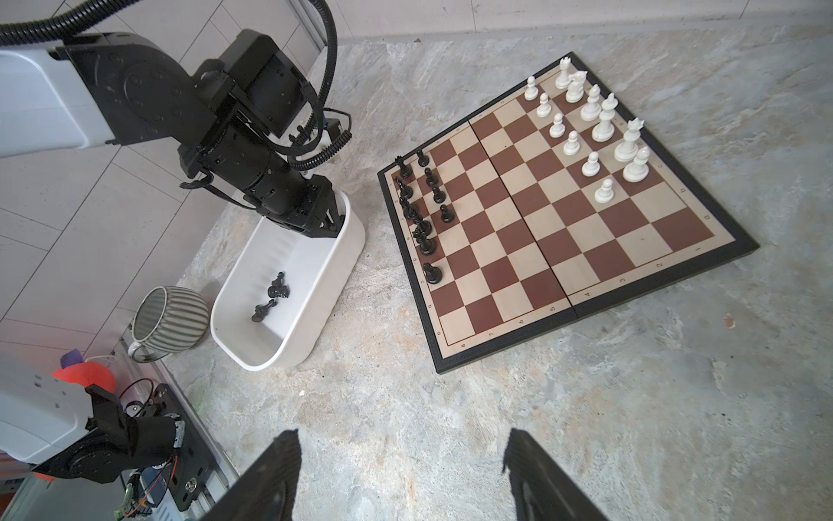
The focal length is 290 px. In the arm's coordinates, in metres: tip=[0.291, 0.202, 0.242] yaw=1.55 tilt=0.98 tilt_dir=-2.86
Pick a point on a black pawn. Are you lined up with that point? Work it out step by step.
Black pawn: pixel (432, 272)
Where the gripper would land if lowered straight down: (494, 435)
Error right in the picture ≈ -0.042 m
Error up in the picture ≈ 0.156 m
Picture right, in the arm's axes = (cos(yaw), sin(yaw)) = (cos(1.55), sin(1.55)) = (0.021, 1.000)
Picture up, in the arm's axes = (-sin(yaw), cos(yaw)) = (-1.000, 0.021)
Move = error right · picture right + error up · picture up = -0.042 · (0.021, 1.000) + 0.156 · (-1.000, 0.021) = (-0.157, -0.039) m
Goal = tip + move = (0.291, 0.202) + (-0.157, -0.039) = (0.134, 0.163) m
Length of the move = √((-0.157)² + (-0.039)²) = 0.162 m
Lined up (within 0.02 m)? 0.162 ≥ 0.02, so no
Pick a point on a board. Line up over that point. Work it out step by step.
Board: pixel (542, 255)
Where the gripper would land if lowered straight down: (494, 435)
Error right in the picture ≈ 0.074 m
Error up in the picture ≈ 0.157 m
Picture right, in the arm's axes = (cos(yaw), sin(yaw)) = (cos(1.55), sin(1.55)) = (0.021, 1.000)
Picture up, in the arm's axes = (-sin(yaw), cos(yaw)) = (-1.000, 0.021)
Move = error right · picture right + error up · picture up = 0.074 · (0.021, 1.000) + 0.157 · (-1.000, 0.021) = (-0.155, 0.077) m
Goal = tip + move = (0.291, 0.202) + (-0.155, 0.077) = (0.136, 0.279) m
Length of the move = √((-0.155)² + 0.077²) = 0.173 m
Already lined up (within 0.02 m)? 0.173 ≥ 0.02, so no
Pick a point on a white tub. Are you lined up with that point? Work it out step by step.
White tub: pixel (261, 350)
Where the gripper would land if lowered straight down: (494, 435)
Error right in the picture ≈ -0.309 m
Error up in the picture ≈ 0.106 m
Picture right, in the arm's axes = (cos(yaw), sin(yaw)) = (cos(1.55), sin(1.55)) = (0.021, 1.000)
Picture up, in the arm's axes = (-sin(yaw), cos(yaw)) = (-1.000, 0.021)
Move = error right · picture right + error up · picture up = -0.309 · (0.021, 1.000) + 0.106 · (-1.000, 0.021) = (-0.112, -0.307) m
Goal = tip + move = (0.291, 0.202) + (-0.112, -0.307) = (0.179, -0.105) m
Length of the move = √((-0.112)² + (-0.307)²) = 0.327 m
Lined up (within 0.02 m)? 0.327 ≥ 0.02, so no
